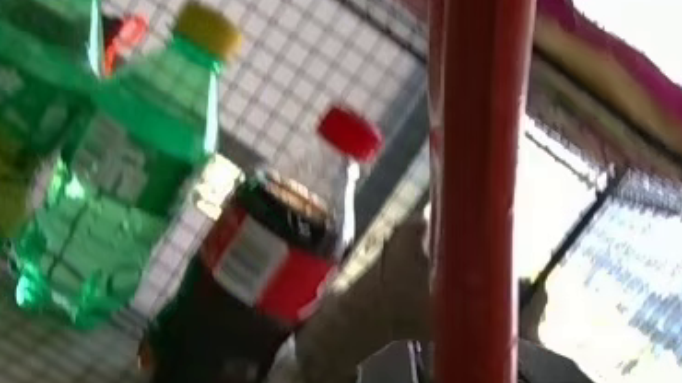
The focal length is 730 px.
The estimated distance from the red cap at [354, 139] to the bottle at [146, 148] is 8.9 cm.
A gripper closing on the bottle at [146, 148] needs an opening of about 4.8 cm.
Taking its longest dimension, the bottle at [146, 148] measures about 14.9 cm.
